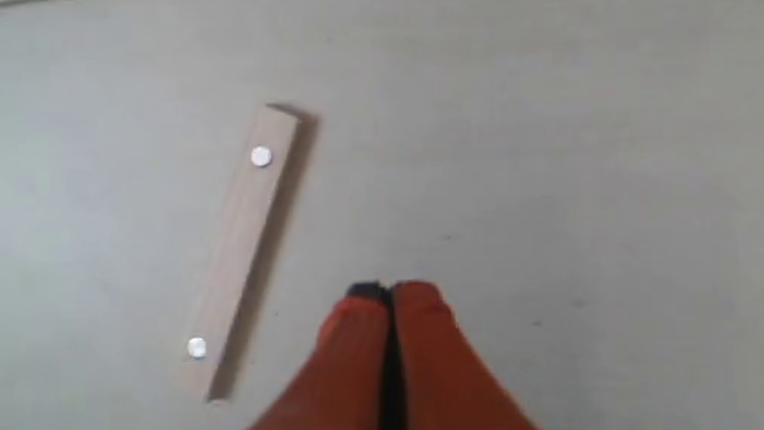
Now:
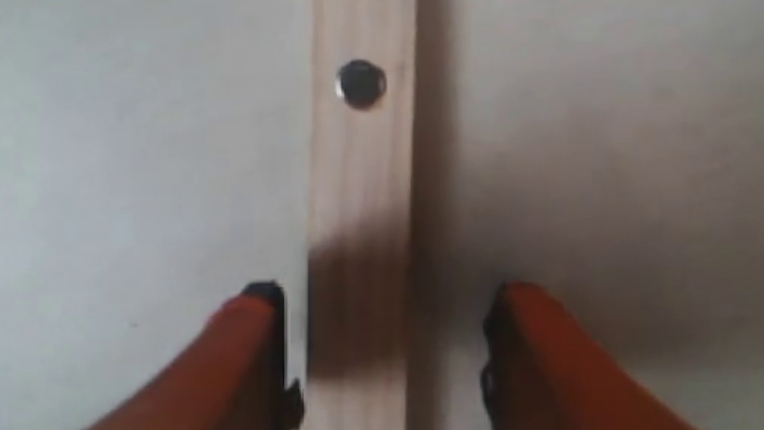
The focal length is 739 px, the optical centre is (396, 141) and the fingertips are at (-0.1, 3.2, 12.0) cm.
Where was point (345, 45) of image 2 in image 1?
[261, 139]
